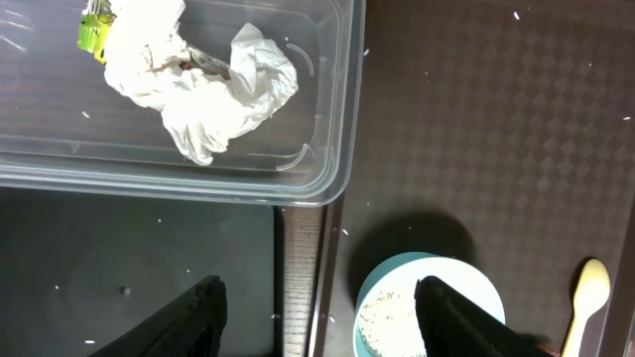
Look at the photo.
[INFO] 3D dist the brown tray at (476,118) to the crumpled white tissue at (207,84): 21.9 centimetres
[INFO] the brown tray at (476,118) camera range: 27.7 centimetres
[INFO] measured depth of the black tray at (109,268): 26.4 centimetres
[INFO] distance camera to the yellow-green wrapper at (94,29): 21.7 centimetres
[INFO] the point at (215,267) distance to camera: 27.2 centimetres
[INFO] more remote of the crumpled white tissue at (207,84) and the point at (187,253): The point at (187,253)
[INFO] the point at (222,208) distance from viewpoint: 26.7 centimetres
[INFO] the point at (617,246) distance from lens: 30.2 centimetres
